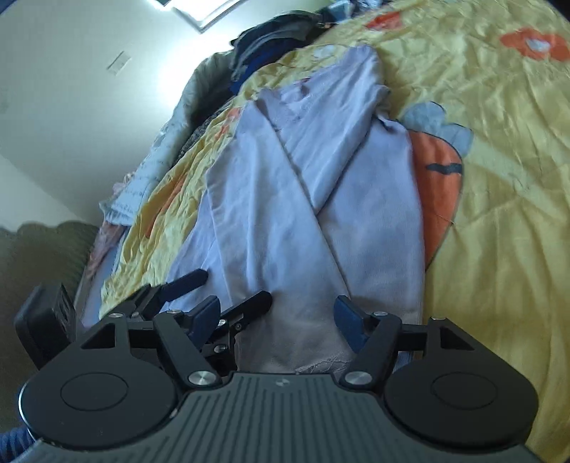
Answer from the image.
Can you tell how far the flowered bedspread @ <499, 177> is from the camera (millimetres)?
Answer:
That's 119 mm.
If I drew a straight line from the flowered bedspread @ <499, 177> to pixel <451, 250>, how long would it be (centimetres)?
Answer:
5.8 cm or so.
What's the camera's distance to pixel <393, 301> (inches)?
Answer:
Somewhere near 5.2 in.
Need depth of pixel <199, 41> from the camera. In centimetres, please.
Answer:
I'd say 150.3 cm.
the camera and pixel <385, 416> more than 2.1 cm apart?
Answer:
yes
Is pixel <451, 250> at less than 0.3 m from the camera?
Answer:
yes
